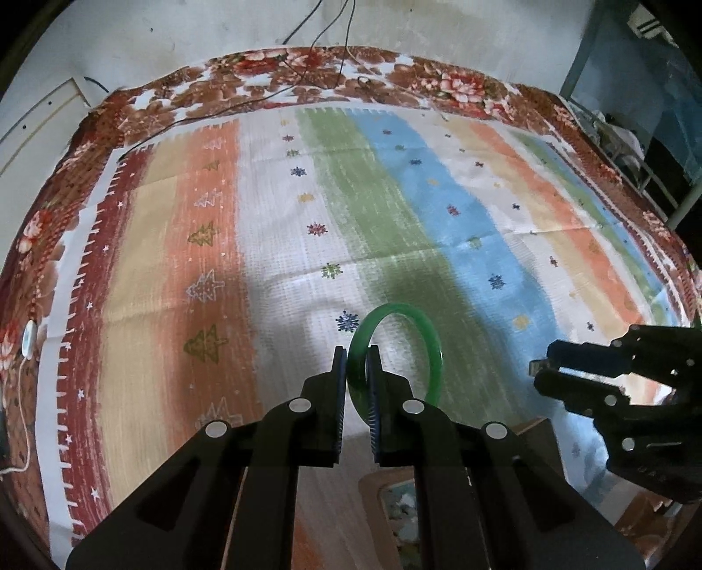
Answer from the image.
Question: The spot at (281,168) and the spot at (444,169): which is further from the camera? Format: JSON
Answer: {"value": "spot at (444,169)"}

Question: distance camera the spot at (388,359)
In cm, please. Format: JSON
Answer: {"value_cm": 23.3}

Question: how far is it the spot at (557,241) to the spot at (444,169)
In cm, please. Format: JSON
Answer: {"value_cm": 23.7}

Question: Of the two, the spot at (275,80) and the spot at (356,309), which one is farther back? Format: JSON
Answer: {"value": "spot at (275,80)"}

Question: Who is nearer to the camera, the spot at (557,241) or the spot at (470,315)? Format: JSON
Answer: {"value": "spot at (470,315)"}

Question: I want to know how far the spot at (470,315) is from the spot at (281,168). In cm, please. Format: JSON
Answer: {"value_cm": 32.0}

